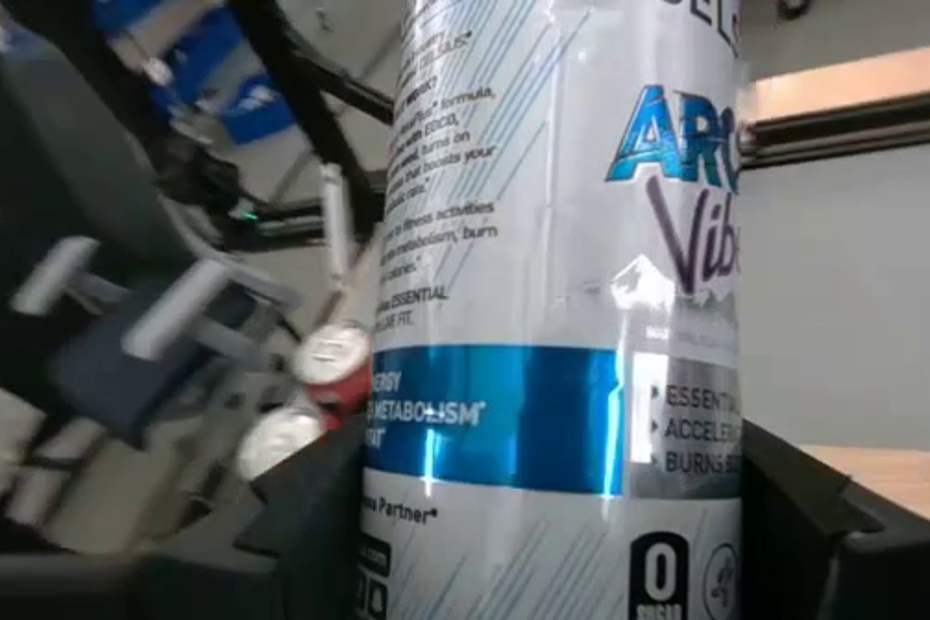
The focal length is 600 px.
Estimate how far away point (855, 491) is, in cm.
7.1
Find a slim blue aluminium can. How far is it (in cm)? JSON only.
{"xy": [550, 546], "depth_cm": 7.2}
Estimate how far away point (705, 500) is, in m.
0.07
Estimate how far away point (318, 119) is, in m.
0.68
